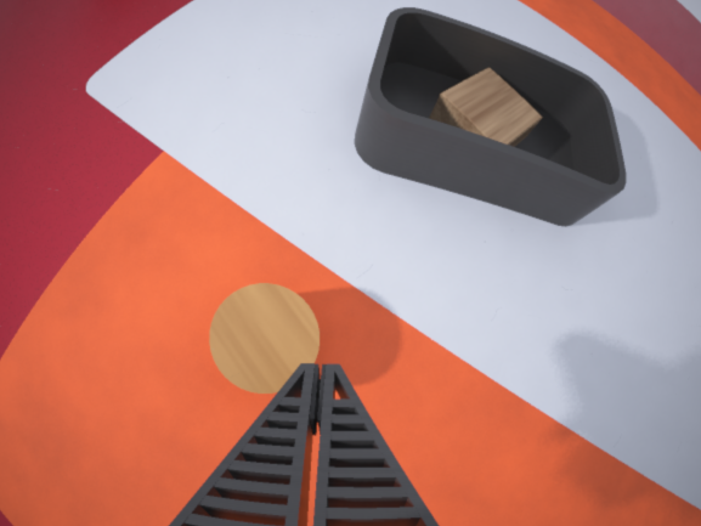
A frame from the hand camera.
Prompt: Need depth of the cylinder seen at (263,337) from the camera. Give it in centimeters. Roughly is fine. Number only.
Response: 17

Prompt: Determine whether pixel (418,465) is located at a distance greater than 30 centimeters from the camera. True or false?
Response: false

Prompt: What's the distance from my viewpoint to the block seen at (486,108) (centimeters)? Roughly is fine. Number only.
Response: 22

